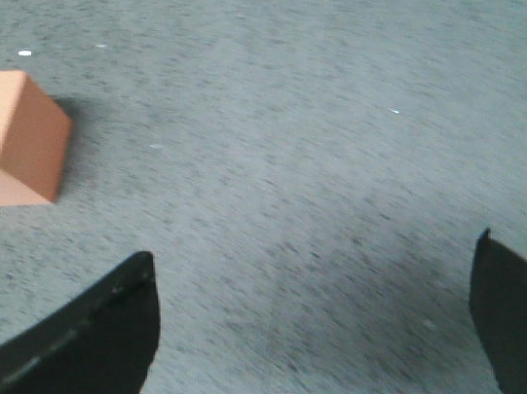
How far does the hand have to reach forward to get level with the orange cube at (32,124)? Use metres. The orange cube at (32,124): 0.164m.
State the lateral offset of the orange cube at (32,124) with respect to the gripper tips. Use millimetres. About 160mm left, I think.
